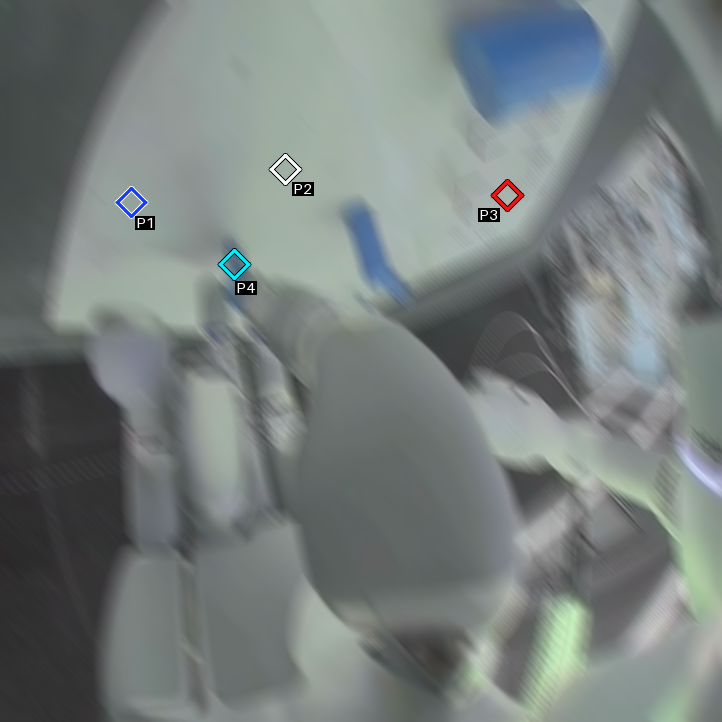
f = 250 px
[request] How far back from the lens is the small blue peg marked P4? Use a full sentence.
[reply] The scene depth at the small blue peg marked P4 is 11.4 cm.
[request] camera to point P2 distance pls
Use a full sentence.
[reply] The estimated depth of point P2 from the camera is 10.0 cm.
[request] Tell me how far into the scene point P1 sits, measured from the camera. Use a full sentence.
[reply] Point P1 appears at a camera distance of 6.6 cm.
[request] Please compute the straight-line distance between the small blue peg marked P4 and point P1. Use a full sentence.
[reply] Between the small blue peg marked P4 and point P1, the distance is 5.6 cm.
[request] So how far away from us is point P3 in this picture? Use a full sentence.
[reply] Along the camera's viewing axis, point P3 is 16.4 cm out.
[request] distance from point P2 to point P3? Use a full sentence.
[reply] The real-world distance between point P2 and point P3 is approximately 16.4 cm.
